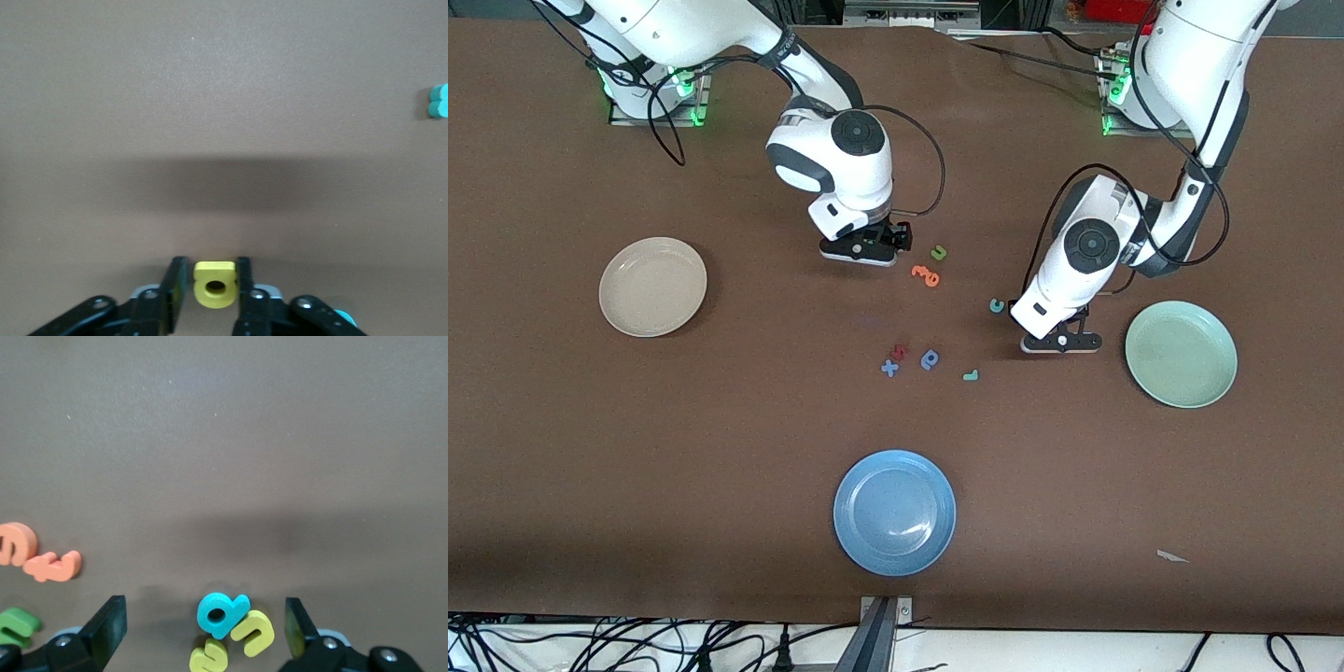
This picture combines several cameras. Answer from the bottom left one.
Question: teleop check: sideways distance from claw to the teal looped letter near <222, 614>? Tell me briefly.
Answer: About 0.9 centimeters to the right.

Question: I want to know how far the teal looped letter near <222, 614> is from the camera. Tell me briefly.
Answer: 17.0 centimeters from the camera.

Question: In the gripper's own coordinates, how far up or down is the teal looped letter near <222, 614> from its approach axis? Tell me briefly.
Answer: Moving 0.9 centimeters down aligns it.

